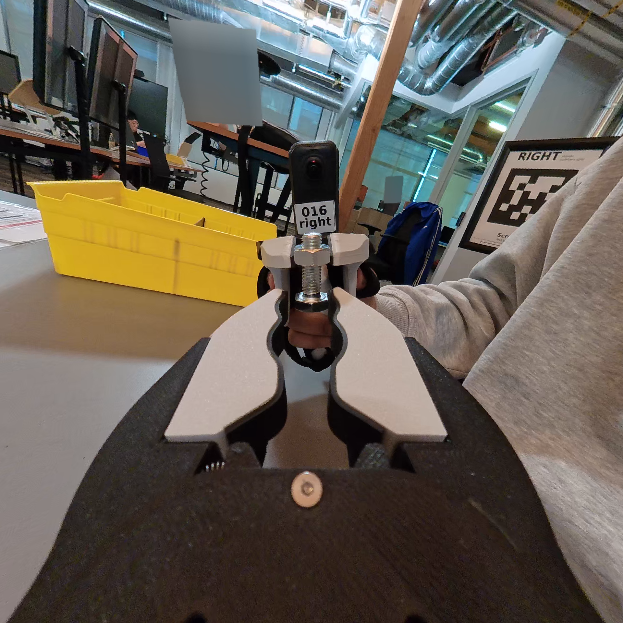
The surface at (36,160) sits 4.42 m from the camera.
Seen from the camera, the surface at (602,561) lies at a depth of 0.14 m.
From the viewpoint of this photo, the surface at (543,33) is 2.22 m away.
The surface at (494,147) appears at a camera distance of 3.63 m.
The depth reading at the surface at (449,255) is 2.85 m.
